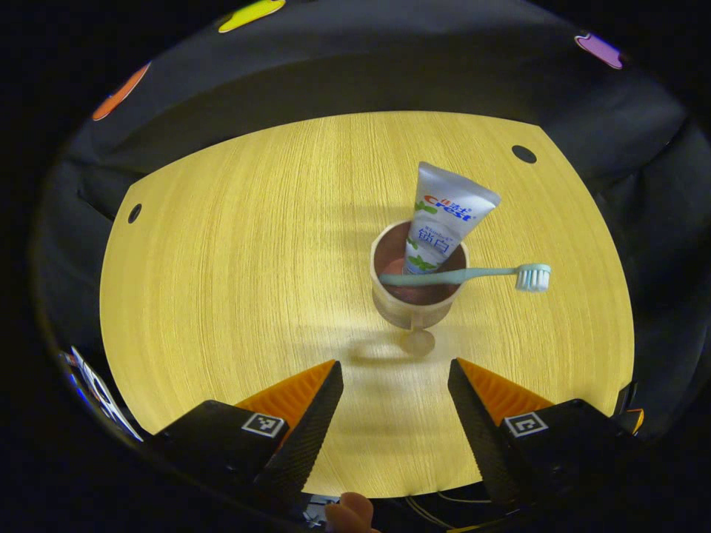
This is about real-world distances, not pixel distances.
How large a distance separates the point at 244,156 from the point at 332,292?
0.350 metres

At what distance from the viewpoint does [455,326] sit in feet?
0.796

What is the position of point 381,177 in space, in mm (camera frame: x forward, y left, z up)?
(323, -33, 148)

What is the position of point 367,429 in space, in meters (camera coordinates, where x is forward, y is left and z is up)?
(0.218, -0.003, -0.218)

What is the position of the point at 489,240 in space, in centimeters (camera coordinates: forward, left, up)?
(27.2, -17.3, 3.9)

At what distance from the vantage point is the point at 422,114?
37.9cm

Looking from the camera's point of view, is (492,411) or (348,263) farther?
(348,263)

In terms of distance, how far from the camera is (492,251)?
0.267 metres

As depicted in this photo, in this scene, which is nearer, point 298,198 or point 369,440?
point 369,440

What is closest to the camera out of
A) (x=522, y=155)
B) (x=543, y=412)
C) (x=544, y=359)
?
(x=543, y=412)

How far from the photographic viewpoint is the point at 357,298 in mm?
270

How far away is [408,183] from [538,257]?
225 mm

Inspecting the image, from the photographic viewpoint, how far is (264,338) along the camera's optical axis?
265 mm

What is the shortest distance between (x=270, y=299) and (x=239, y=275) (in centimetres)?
6.2

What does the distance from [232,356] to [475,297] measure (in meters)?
0.318

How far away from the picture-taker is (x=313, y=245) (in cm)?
29.7

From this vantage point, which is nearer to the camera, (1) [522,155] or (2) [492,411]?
(2) [492,411]

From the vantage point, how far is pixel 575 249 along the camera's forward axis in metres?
0.253

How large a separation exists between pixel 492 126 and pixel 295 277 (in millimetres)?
506

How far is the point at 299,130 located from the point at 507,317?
504 mm

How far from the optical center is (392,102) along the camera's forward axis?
0.368 m

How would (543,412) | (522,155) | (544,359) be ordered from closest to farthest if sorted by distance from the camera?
(543,412)
(544,359)
(522,155)

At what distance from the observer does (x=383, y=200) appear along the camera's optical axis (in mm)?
309
